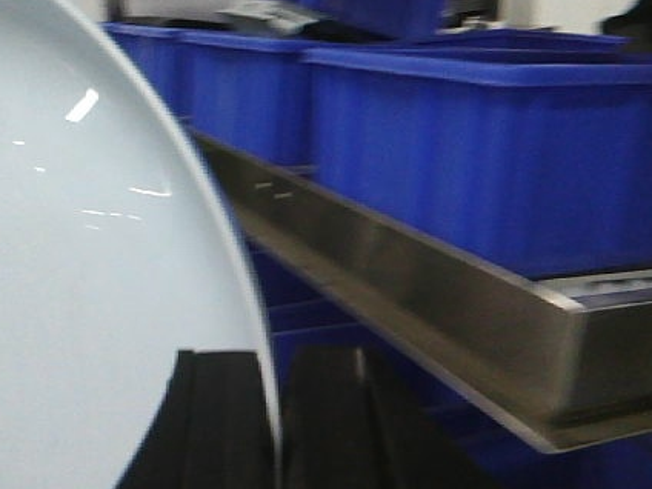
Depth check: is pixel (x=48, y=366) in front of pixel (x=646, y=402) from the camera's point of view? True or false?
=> True
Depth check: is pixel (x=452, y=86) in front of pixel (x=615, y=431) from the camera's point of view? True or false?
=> False
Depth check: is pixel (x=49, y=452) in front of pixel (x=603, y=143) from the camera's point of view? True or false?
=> True
